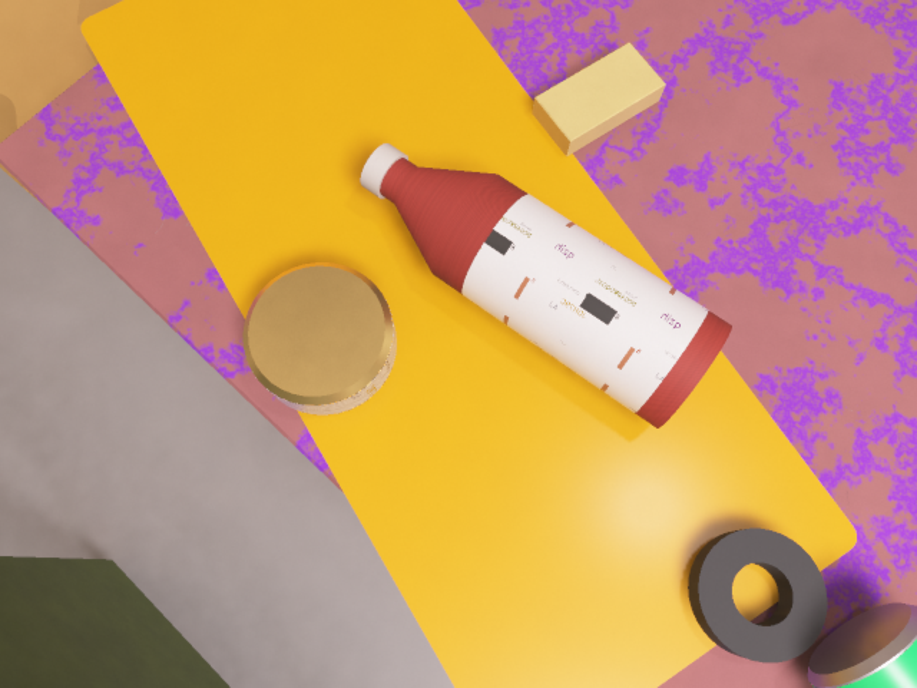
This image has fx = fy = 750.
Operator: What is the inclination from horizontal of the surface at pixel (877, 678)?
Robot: 29 degrees
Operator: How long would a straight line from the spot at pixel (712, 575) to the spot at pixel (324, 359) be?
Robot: 23.9 cm
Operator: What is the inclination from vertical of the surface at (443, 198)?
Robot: 62 degrees
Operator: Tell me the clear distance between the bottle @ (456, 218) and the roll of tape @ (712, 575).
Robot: 6.7 cm
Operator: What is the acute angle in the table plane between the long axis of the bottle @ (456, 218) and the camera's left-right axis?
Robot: 36 degrees
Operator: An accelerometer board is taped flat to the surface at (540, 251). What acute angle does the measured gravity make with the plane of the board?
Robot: 86 degrees
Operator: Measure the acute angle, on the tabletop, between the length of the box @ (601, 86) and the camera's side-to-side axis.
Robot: 34 degrees
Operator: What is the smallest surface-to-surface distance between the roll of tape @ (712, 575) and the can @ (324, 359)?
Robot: 20.2 cm
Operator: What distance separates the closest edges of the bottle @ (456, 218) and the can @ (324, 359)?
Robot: 3.0 cm
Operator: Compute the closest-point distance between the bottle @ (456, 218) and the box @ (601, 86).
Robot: 5.9 cm
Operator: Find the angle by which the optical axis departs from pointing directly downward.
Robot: 17 degrees
